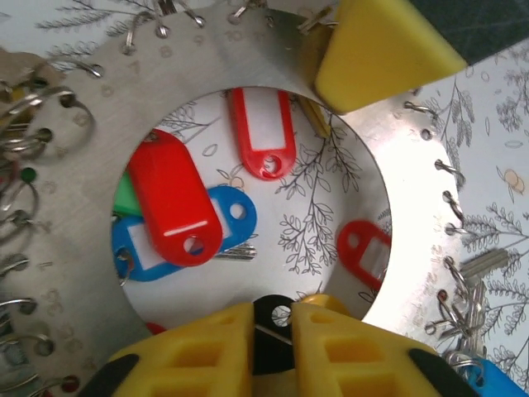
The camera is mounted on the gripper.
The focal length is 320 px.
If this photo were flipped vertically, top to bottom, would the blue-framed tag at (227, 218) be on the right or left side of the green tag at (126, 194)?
Right.
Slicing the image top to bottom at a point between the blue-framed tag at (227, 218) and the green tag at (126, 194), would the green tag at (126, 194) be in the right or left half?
Left.
